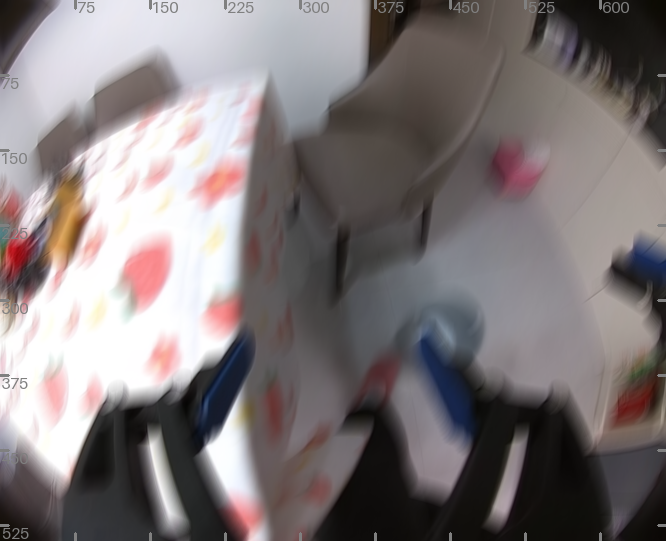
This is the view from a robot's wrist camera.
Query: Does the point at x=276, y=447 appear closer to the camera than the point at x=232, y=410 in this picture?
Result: nope
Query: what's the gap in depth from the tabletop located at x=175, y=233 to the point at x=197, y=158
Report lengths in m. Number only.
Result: 0.063
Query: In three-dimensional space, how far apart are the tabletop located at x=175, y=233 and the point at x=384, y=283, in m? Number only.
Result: 0.872
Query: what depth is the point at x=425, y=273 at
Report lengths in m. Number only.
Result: 1.029
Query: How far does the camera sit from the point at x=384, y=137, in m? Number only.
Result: 0.776
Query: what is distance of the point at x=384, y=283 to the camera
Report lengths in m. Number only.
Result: 1.012
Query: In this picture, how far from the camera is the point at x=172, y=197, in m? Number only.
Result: 0.255
